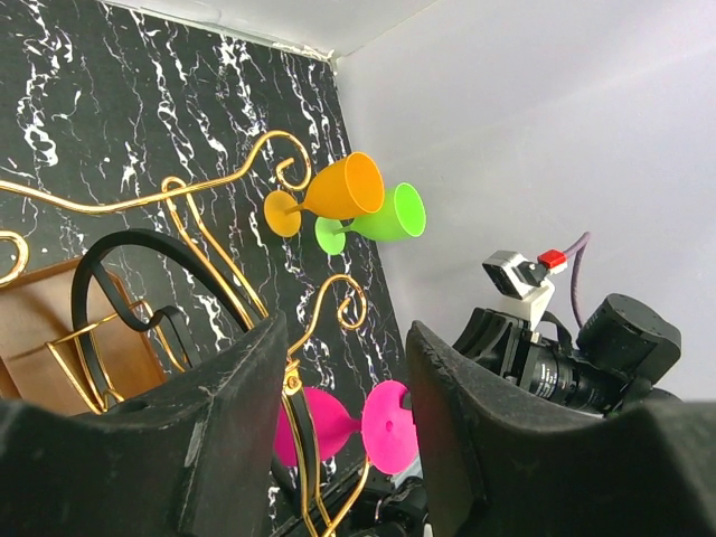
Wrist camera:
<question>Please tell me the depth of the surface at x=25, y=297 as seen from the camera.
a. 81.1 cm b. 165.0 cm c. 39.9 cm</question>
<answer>c. 39.9 cm</answer>
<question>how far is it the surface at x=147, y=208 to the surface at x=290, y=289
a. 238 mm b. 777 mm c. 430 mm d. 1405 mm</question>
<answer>a. 238 mm</answer>
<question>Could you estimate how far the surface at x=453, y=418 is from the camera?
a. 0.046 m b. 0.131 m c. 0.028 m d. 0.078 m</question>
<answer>d. 0.078 m</answer>
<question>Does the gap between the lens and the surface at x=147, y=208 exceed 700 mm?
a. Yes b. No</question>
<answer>b. No</answer>
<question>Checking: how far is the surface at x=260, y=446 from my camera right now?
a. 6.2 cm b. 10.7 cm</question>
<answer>b. 10.7 cm</answer>
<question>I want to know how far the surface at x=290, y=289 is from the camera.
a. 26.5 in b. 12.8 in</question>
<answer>a. 26.5 in</answer>
